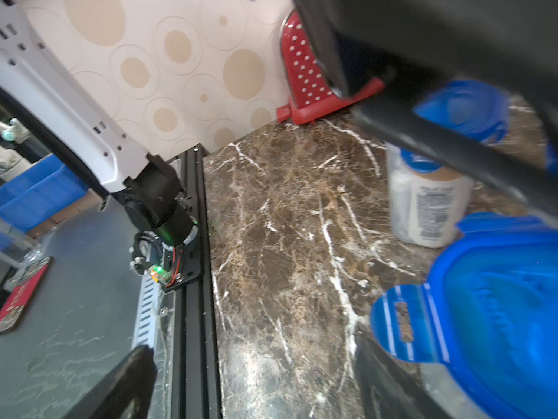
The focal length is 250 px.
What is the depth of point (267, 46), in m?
0.584
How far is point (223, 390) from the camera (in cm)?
27.6
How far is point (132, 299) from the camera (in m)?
0.414
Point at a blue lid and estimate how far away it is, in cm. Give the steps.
Location: (511, 305)
Endpoints: (491, 214), (491, 416)
Span in the image = 416 - 214 = 202 px
Actual span: about 8.9 cm
Distance = focal length * actual span / span in the image = 250 * 8.9 / 202 = 11.0 cm
